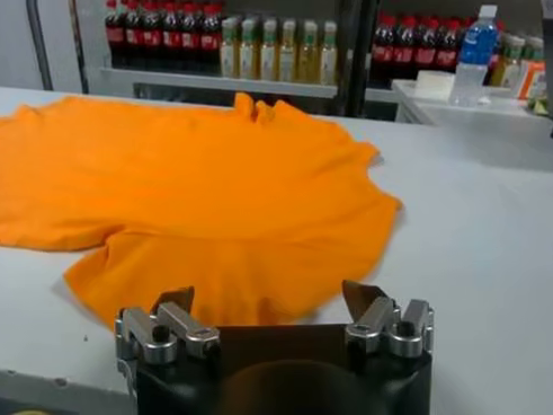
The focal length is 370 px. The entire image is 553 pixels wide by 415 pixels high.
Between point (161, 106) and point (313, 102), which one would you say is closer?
point (161, 106)

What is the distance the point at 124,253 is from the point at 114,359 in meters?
0.090

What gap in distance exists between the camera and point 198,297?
0.240 m

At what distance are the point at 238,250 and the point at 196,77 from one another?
119.1cm

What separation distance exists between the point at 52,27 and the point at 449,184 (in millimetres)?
2170

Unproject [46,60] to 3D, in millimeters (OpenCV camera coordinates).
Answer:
(-1240, -791, 1953)

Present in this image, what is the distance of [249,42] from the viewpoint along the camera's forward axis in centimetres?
131.5

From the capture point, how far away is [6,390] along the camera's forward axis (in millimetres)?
189

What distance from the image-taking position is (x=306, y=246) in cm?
30.3

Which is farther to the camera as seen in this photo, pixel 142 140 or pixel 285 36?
pixel 285 36

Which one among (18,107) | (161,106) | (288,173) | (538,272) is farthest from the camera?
(161,106)

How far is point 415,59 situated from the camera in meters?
1.291

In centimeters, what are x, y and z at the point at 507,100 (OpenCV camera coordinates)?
(58.8, -27.1, 97.1)

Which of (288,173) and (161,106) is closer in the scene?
(288,173)

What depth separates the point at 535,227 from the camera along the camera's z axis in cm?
36.7

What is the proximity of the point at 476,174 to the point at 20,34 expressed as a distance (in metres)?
2.319

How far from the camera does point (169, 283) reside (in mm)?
248

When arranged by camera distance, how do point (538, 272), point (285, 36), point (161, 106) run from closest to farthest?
point (538, 272) < point (161, 106) < point (285, 36)

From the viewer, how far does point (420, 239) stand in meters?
0.332

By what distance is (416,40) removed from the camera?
127.2 cm

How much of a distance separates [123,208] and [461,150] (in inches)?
18.93

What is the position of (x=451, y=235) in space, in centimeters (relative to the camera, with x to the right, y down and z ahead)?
(15.7, 2.5, 34.2)

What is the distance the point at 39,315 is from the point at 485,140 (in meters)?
0.660
